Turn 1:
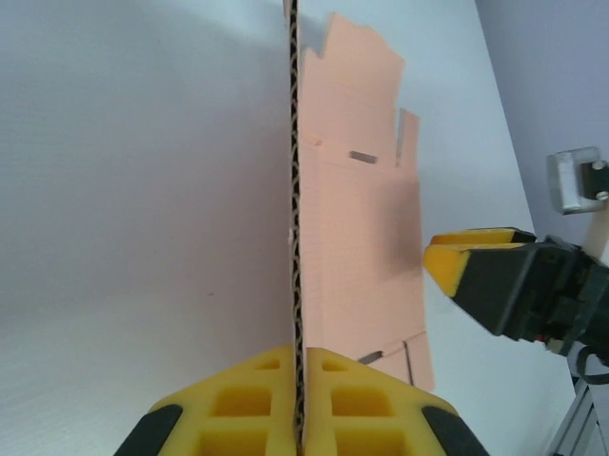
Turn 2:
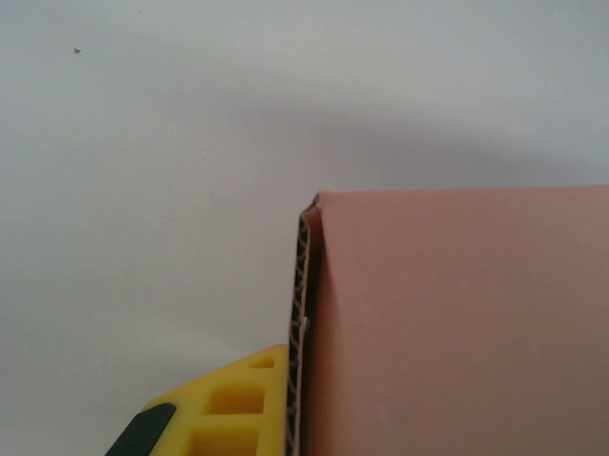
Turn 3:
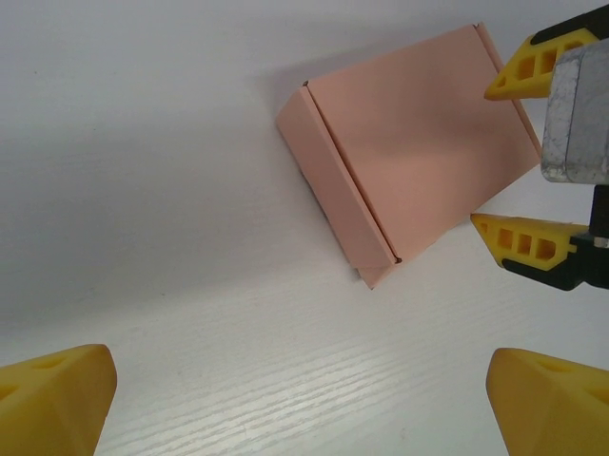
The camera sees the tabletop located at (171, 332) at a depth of 18.1cm.
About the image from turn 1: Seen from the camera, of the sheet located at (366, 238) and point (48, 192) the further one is the sheet located at (366, 238).
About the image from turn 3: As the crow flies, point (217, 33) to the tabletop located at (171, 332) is 16.4cm.
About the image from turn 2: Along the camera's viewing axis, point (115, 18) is 25.0cm out.
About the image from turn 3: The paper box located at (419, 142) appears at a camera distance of 19.8cm.
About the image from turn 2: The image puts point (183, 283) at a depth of 20.4cm.
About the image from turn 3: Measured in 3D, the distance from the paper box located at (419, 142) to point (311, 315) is 11.2cm.
